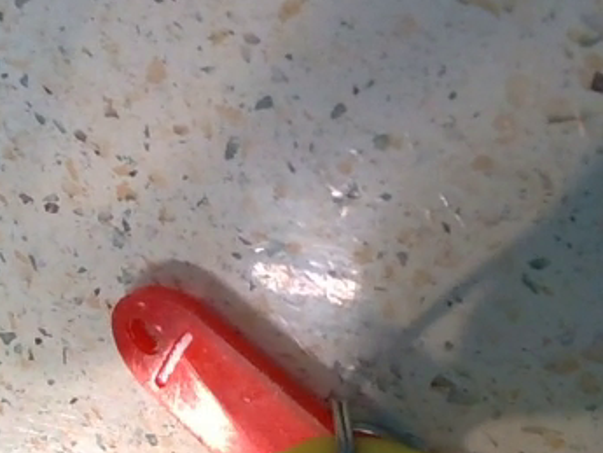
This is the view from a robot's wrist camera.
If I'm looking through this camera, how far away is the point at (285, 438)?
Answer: 9.9 centimetres
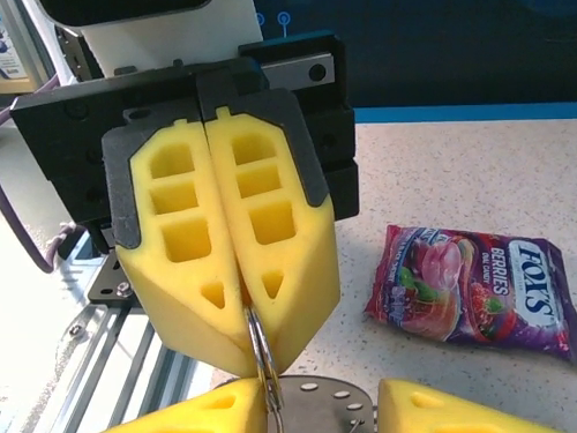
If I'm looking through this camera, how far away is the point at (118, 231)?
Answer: 10.4 centimetres
